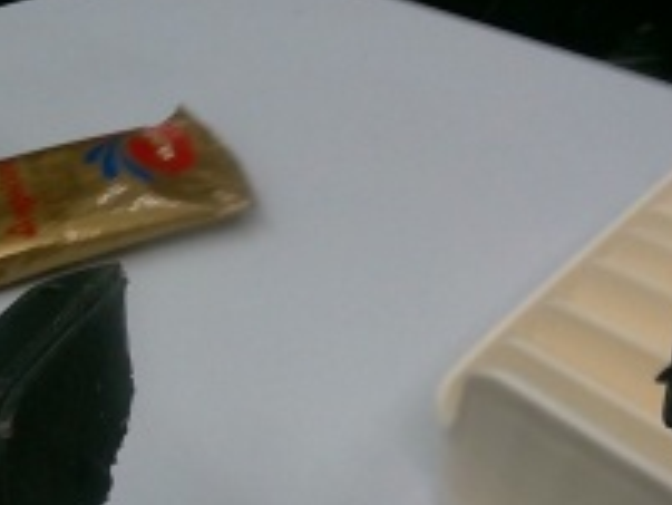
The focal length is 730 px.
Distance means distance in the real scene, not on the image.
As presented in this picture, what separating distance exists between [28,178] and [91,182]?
0.103 ft

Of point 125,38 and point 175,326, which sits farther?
point 125,38

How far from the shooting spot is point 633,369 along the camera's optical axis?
0.222 meters

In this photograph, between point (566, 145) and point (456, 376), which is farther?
point (566, 145)

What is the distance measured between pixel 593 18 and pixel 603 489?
1.957m

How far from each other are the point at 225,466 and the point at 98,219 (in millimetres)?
140

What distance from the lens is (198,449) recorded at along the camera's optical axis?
0.259m

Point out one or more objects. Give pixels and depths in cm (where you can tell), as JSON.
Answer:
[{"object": "tray", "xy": [593, 366]}, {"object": "packet", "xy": [21, 219], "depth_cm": 33.0}]

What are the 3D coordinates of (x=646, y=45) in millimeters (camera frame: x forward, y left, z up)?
(2000, -844, 563)

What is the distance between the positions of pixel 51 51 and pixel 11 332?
50.9cm

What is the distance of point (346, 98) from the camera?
48.0 centimetres

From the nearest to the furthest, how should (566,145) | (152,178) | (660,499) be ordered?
(660,499) < (152,178) < (566,145)

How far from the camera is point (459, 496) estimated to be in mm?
215

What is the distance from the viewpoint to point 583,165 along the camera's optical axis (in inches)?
16.51

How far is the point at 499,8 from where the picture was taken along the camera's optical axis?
161.0 cm

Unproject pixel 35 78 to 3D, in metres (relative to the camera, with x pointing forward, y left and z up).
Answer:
(0.498, 0.206, 0.119)

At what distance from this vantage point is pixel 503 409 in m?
0.176

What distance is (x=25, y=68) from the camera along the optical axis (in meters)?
0.510
